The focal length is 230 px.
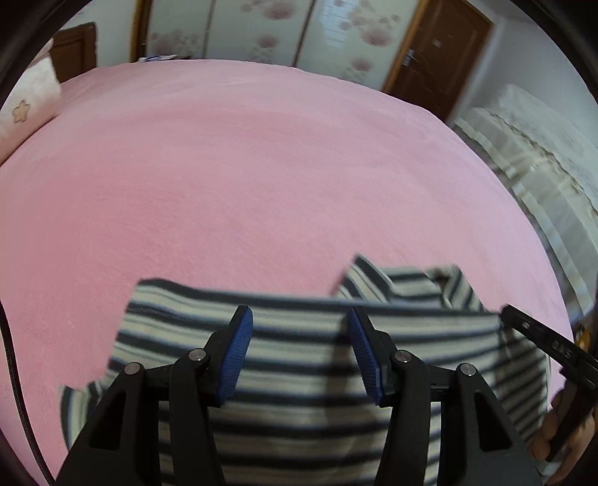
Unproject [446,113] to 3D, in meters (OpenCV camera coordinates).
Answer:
(1.653, -1.557, 1.803)

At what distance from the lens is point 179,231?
15.9cm

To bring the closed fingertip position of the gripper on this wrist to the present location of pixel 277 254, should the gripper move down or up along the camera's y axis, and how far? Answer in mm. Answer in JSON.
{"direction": "up", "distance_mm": 35}

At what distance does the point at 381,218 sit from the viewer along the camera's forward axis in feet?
0.73

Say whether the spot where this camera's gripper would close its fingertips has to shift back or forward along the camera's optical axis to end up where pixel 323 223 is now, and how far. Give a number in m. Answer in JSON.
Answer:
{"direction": "forward", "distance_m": 0.067}

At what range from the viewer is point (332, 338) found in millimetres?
123

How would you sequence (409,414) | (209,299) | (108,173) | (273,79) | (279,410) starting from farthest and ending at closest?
(273,79) → (108,173) → (209,299) → (279,410) → (409,414)

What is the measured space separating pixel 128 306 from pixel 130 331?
0.064 ft

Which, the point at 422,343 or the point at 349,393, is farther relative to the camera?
the point at 422,343

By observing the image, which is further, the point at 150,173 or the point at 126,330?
the point at 150,173

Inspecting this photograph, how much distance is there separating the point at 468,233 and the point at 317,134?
27.0 centimetres

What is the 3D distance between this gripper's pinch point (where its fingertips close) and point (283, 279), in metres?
0.03

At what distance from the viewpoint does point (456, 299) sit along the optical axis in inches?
6.50

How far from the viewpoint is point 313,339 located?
121 mm

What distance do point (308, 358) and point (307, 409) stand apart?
2.8 cm

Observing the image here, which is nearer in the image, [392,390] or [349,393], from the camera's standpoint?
[392,390]

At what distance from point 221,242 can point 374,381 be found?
13.6 cm

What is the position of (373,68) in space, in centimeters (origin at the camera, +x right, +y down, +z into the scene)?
(53.6, -132.3, 118.0)

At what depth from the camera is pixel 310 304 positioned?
0.14 meters

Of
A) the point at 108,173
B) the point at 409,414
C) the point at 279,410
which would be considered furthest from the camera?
the point at 108,173

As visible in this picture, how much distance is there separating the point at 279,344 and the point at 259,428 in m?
0.05

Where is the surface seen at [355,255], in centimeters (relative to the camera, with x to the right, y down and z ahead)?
(4.7, 0.1, 18.4)

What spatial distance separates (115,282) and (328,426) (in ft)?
0.52

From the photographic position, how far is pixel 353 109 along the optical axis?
48.2 cm

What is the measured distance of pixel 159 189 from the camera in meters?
0.18

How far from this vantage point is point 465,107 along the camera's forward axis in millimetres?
1579

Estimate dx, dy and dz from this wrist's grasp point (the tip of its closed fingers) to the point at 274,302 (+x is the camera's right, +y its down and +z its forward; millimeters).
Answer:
(-13, -6, 1)
